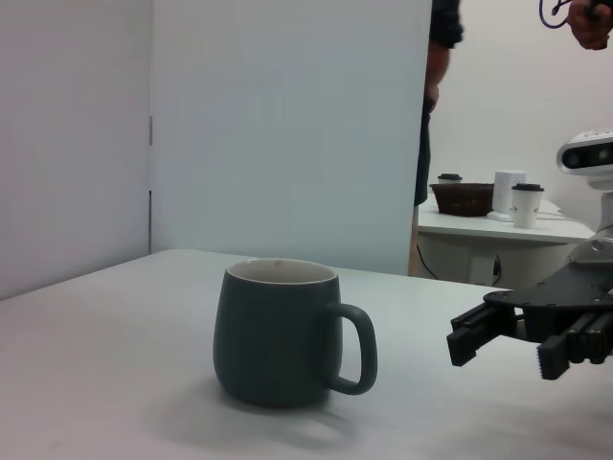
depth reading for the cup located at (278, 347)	38.8cm.
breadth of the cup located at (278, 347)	11.5cm.
